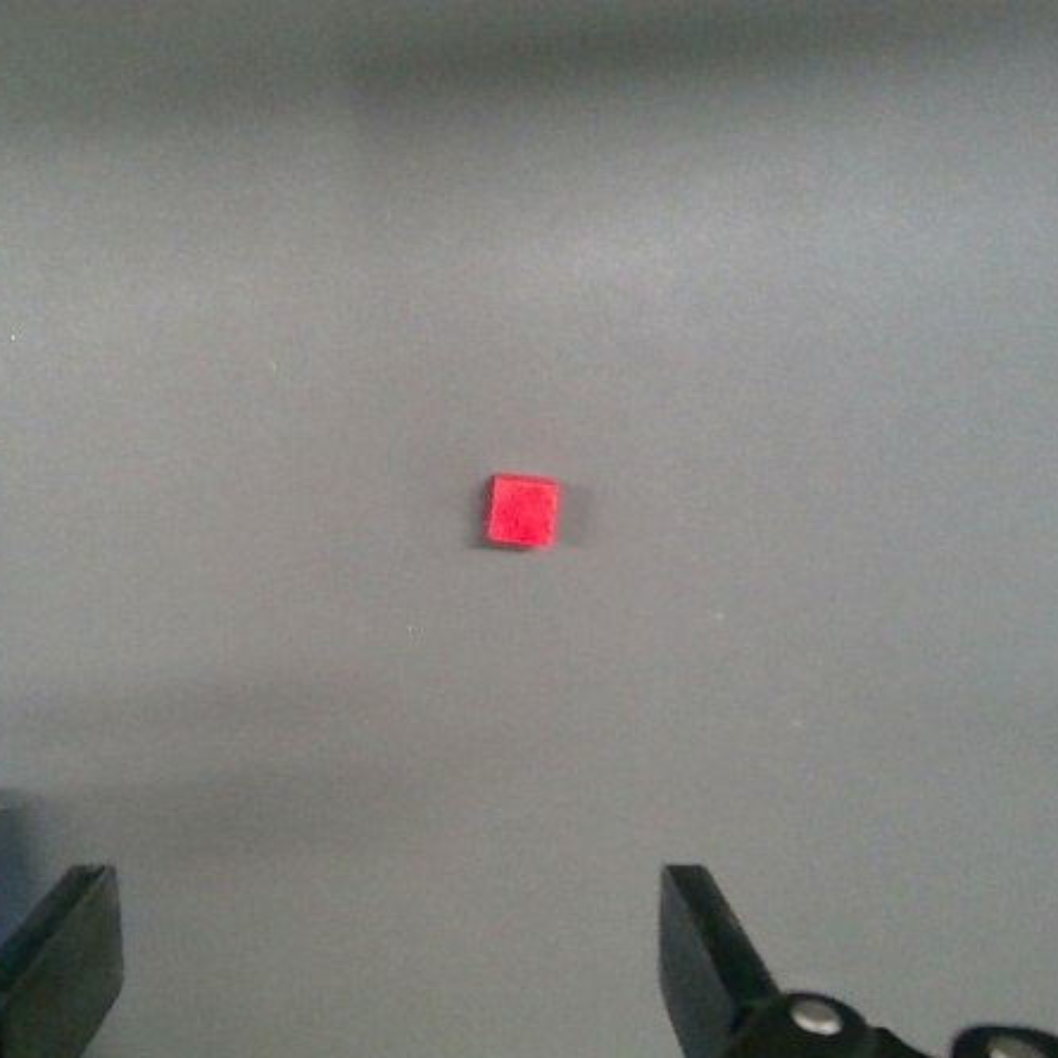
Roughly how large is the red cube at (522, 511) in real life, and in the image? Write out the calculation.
True span ≈ 4.0 cm
Edges: (519, 545), (526, 477)
Apparent span = √((526 − 519)² + (545 − 477)²) = 68 px
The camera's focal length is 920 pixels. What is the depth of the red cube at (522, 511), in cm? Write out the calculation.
Depth = focal length × true span ÷ apparent span = 920 × 4.0 ÷ 68 = 54.1 cm
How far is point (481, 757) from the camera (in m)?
0.58
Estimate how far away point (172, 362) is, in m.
0.54
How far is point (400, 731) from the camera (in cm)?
58.2
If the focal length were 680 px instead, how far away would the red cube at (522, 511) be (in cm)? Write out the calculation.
Depth = focal length × true span ÷ apparent span = 680 × 4.0 ÷ 68 = 40.0 cm
